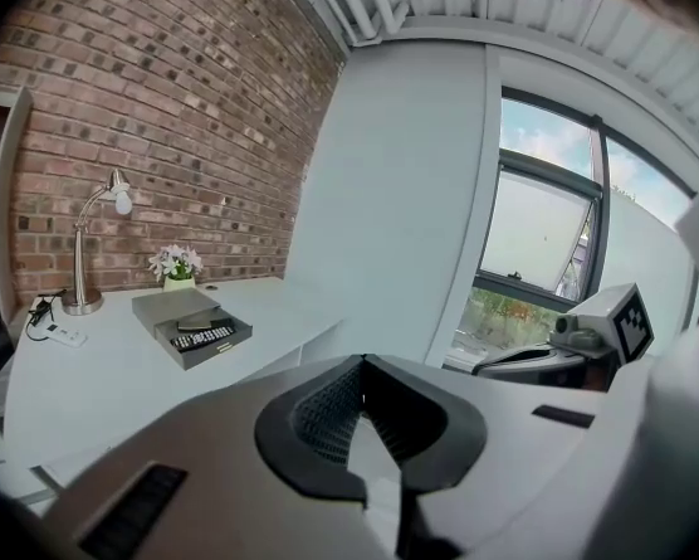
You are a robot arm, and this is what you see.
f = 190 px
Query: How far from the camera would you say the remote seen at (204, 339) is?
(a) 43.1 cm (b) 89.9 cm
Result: (a)
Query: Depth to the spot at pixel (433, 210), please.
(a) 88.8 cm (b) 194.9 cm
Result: (a)
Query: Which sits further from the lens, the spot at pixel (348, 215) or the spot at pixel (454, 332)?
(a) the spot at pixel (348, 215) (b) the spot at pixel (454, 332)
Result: (a)
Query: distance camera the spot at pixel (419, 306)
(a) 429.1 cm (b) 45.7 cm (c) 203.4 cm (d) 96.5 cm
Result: (d)
